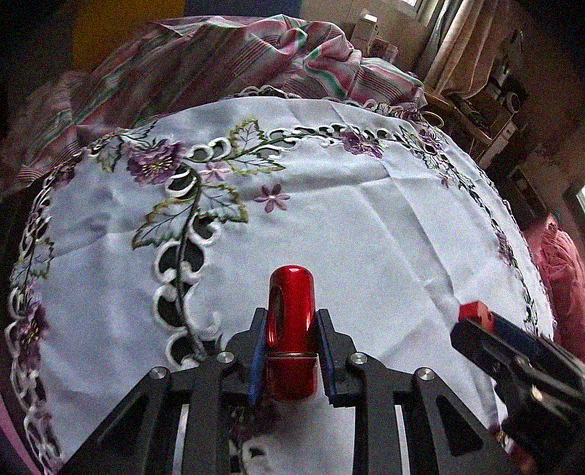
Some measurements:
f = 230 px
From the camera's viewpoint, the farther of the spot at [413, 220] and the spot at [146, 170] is the spot at [413, 220].
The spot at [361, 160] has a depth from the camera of 23.0 cm.
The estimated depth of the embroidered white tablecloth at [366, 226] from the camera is 18.7 cm.
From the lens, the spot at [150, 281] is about 13.0 cm away.
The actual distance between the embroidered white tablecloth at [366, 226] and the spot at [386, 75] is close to 35.2 cm.
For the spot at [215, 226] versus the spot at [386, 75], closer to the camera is the spot at [215, 226].
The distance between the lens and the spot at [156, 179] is 16.6 cm.
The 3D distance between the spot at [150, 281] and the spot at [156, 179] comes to 9.7 cm.
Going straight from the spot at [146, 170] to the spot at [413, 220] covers 26.7 cm.
